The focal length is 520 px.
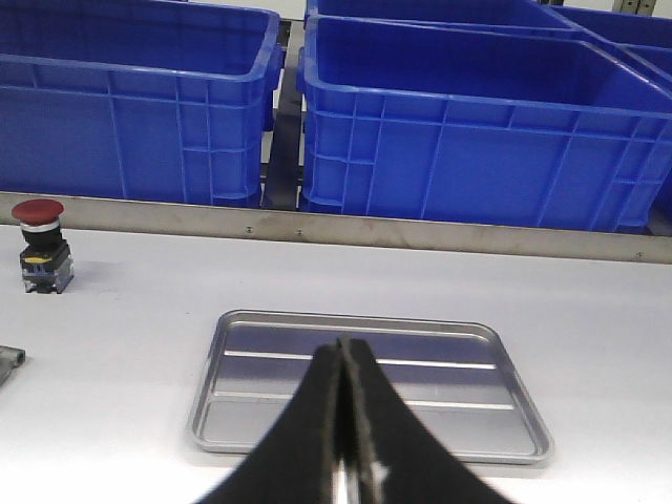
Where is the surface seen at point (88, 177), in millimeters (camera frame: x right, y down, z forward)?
(-262, -67, 559)

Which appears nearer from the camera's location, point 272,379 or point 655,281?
point 272,379

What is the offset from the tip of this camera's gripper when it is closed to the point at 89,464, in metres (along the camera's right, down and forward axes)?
(-0.146, 0.100, 0.191)

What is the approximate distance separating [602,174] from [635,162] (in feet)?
0.111

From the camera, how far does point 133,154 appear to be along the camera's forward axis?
544 mm

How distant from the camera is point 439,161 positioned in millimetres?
552

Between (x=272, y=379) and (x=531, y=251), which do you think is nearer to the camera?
(x=272, y=379)

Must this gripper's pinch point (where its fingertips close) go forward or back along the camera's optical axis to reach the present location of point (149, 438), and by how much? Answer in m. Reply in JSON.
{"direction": "forward", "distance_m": 0.212}

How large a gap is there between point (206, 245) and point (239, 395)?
0.233m

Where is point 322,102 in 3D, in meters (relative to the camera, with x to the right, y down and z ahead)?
(-0.010, -0.137, 0.515)

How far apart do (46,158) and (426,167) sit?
0.401 metres

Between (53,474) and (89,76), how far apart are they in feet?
1.172

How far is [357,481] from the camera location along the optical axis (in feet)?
0.257

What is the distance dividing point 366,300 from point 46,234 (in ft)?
0.936

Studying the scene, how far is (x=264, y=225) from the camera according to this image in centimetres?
58.0

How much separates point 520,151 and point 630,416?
27.6 centimetres

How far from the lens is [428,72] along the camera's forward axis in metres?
0.803

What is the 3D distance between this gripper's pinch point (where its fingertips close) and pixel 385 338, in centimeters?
32.9

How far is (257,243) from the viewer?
57.8 centimetres

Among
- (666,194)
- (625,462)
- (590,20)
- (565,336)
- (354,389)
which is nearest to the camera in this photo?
(354,389)

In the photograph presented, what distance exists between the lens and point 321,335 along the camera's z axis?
0.435 meters

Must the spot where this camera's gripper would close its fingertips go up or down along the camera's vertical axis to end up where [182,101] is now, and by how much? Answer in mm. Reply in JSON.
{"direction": "up", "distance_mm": 168}

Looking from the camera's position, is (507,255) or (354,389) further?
(507,255)

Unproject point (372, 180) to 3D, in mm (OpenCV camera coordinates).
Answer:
(43, -65, 563)

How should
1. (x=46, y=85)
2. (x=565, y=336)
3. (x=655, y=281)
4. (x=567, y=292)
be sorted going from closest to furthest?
(x=565, y=336)
(x=46, y=85)
(x=567, y=292)
(x=655, y=281)

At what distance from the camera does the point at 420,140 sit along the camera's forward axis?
537 mm

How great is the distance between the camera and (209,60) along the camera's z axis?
0.784 metres
